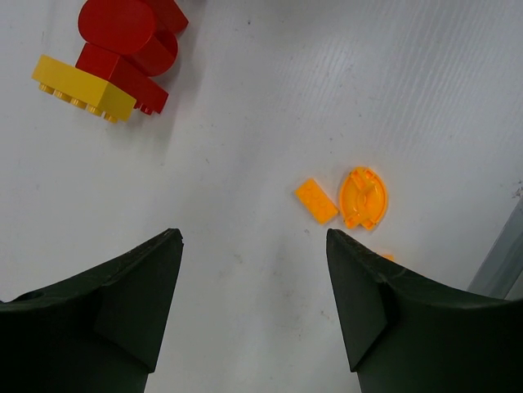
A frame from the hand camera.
When the gripper slides sideways to push the orange disc, which side of the gripper trails, right or left, from the camera's view?
A. left
B. right
-> A
If this image is rotated 90 degrees clockwise, would the orange disc end up below or above the gripper?
A. below
B. above
-> A
Which direction, right or left, in the camera's frame, would you tell someone to slide the orange small brick at pixel (311, 196) so it sits level with the gripper side to side?
A. right
B. left
-> B
